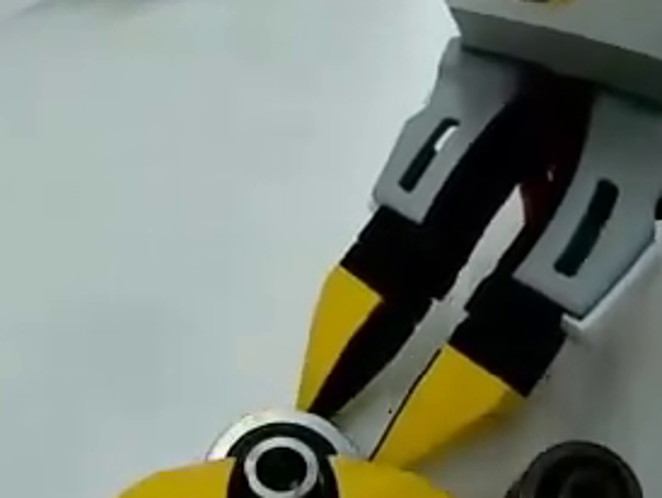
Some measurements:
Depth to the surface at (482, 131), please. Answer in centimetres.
14.3
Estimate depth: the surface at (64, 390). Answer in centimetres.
16.0
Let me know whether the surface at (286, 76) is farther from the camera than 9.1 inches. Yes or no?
yes
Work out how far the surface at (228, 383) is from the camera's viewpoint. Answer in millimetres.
168
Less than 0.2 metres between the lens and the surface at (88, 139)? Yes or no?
no
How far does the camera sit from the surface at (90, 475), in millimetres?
137
